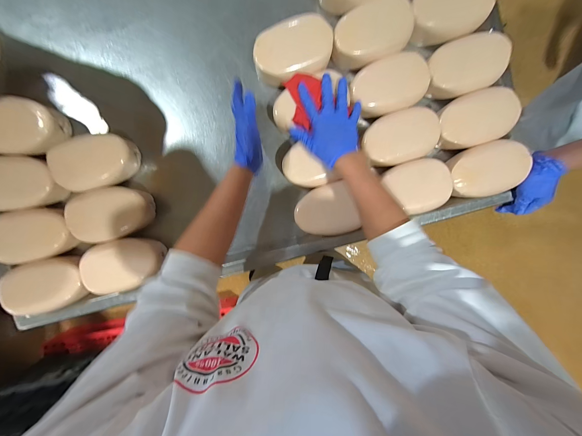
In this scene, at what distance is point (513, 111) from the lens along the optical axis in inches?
18.30

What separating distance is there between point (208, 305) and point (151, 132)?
39.4 centimetres

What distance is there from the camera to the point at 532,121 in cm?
79.4

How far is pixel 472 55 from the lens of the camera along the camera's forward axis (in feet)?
1.555

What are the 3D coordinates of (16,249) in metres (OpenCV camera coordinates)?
(-0.523, 0.061, 0.468)

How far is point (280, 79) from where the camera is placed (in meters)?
0.485

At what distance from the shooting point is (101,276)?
1.618 feet

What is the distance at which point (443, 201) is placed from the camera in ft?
1.580

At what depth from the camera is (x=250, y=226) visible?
54.4cm

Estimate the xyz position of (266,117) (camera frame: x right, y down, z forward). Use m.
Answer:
(-0.053, -0.215, 0.525)

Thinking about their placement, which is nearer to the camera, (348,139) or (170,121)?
(348,139)

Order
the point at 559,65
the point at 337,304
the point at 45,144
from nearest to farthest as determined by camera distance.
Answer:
the point at 337,304
the point at 45,144
the point at 559,65

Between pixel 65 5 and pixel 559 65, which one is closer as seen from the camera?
pixel 65 5

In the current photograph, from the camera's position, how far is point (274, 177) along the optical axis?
0.535 metres

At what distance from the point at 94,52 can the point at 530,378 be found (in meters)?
0.807

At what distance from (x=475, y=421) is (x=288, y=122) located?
0.459 metres

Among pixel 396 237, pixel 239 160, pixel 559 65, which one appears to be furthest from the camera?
pixel 559 65

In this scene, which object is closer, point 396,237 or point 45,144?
point 396,237

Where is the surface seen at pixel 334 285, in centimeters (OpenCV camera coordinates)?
(5.9, 9.0, 33.1)

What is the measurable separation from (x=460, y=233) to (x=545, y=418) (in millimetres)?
1382

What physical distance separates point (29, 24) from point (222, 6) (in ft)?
1.289

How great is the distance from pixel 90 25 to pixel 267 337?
0.686m

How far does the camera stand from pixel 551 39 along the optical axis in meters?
1.235
